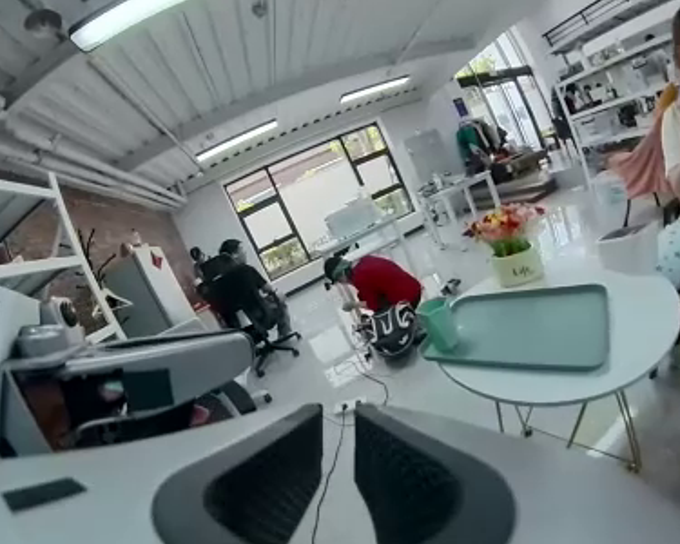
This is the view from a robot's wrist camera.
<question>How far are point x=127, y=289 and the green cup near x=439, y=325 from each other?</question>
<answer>About 2.35 metres, straight-line.</answer>
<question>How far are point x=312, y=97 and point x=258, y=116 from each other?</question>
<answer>About 0.83 metres, straight-line.</answer>
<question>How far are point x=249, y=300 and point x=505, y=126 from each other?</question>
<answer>About 5.42 metres, straight-line.</answer>
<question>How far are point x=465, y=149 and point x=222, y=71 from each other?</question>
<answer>About 4.48 metres, straight-line.</answer>
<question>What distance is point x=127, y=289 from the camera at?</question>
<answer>It's about 1.88 metres away.</answer>
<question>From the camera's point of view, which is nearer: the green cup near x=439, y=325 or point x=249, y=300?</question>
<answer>The green cup near x=439, y=325.</answer>
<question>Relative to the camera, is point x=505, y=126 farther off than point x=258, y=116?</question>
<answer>yes</answer>
